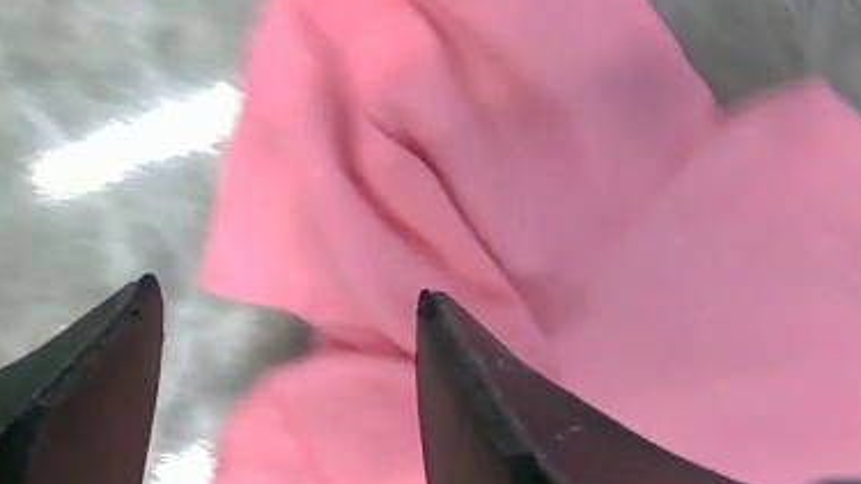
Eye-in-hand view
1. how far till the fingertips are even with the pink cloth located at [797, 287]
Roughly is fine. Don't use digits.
Fifty-three millimetres.
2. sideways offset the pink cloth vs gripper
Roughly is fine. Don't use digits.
One hundred thirty-one millimetres right.
